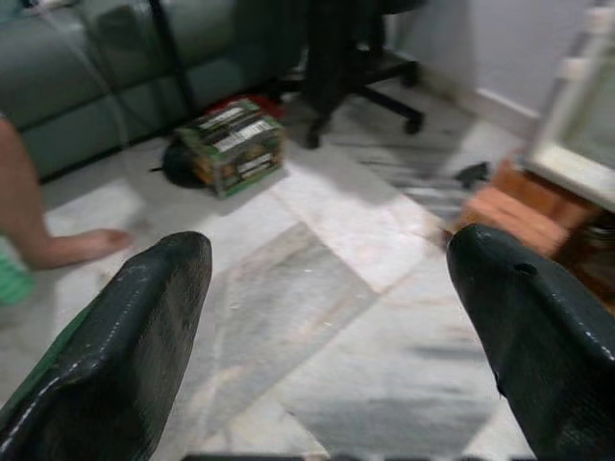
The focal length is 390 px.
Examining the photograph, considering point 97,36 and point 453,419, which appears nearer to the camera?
point 453,419

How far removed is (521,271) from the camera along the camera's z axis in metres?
0.07

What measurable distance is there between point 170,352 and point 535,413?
0.222ft

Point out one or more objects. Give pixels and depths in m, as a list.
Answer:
- green carton (231, 145): 1.034 m

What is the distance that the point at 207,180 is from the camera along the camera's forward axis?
3.641ft

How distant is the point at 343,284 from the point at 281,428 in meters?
0.34

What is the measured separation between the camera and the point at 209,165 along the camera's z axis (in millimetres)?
1035

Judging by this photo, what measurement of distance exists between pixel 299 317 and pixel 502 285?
32.14 inches

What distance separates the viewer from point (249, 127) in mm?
1081

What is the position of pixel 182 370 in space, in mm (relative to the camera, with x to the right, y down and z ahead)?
(-27, 30, 84)

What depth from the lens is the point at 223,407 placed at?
762mm

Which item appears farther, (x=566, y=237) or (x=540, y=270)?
(x=566, y=237)

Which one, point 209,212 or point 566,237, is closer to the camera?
point 566,237

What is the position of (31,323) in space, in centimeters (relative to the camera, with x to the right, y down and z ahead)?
(-63.4, 21.2, 88.9)

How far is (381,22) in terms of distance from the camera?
2.971 feet

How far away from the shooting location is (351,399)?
29.73 inches

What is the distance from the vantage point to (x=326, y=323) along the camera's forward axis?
85.7 cm

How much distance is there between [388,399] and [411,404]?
0.04m
